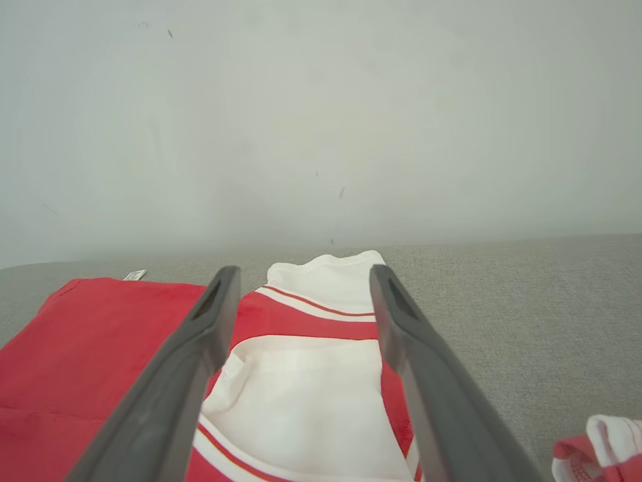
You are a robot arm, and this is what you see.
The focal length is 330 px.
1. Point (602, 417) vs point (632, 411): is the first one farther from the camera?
No.
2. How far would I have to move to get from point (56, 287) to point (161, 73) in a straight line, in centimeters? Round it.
Roughly 31 cm.
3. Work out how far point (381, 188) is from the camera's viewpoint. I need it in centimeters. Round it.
Roughly 46 cm.
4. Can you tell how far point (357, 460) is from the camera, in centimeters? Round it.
Roughly 19 cm.
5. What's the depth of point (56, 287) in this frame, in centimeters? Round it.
Roughly 41 cm.
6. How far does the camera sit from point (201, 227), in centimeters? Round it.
Roughly 56 cm.
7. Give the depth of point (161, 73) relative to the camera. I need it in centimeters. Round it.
Roughly 41 cm.
